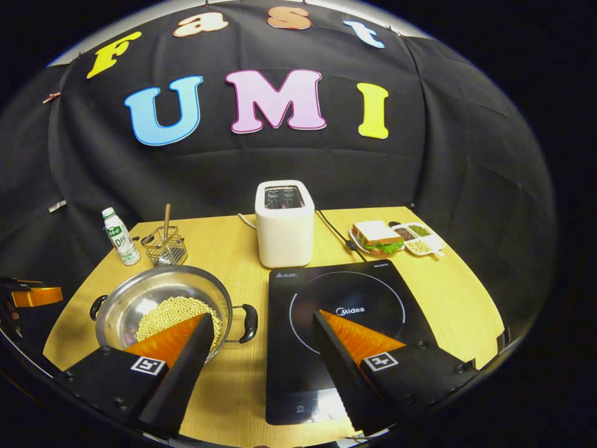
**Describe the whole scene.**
A wooden table stands in front of a black cloth backdrop with colourful letters reading "Fast UMI". On the table are a steel pot holding small yellowish beans, a white toaster, a black induction cooktop, a bottle, a wire basket, a sandwich and a divided dish of small foods. Two orange and black gripper fingers reach in from the bottom of the view.

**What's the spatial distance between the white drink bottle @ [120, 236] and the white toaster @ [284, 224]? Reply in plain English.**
A string stretched from the white drink bottle @ [120, 236] to the white toaster @ [284, 224] would measure 466mm.

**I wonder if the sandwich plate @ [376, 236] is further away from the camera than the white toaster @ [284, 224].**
yes

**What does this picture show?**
It shows a wide-angle view from a gripper over a table set with kitchen items and food, with coloured letters on a dark backdrop behind it.

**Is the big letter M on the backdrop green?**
No, the big letter M is pink.

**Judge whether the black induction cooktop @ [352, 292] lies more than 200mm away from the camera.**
yes

